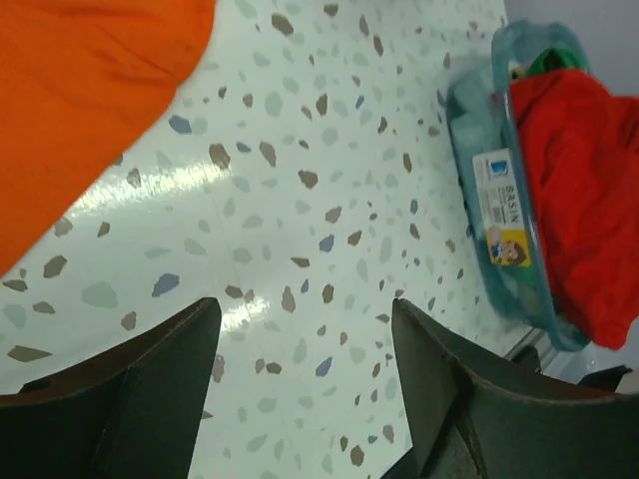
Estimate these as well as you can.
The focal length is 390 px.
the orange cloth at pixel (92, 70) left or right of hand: Left.
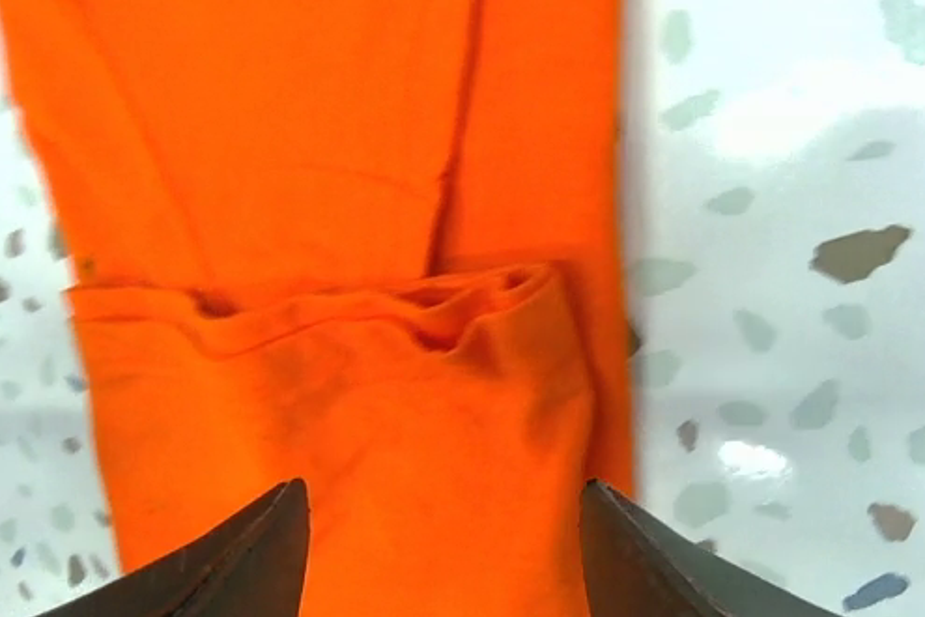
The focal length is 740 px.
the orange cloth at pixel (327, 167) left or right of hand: Left.
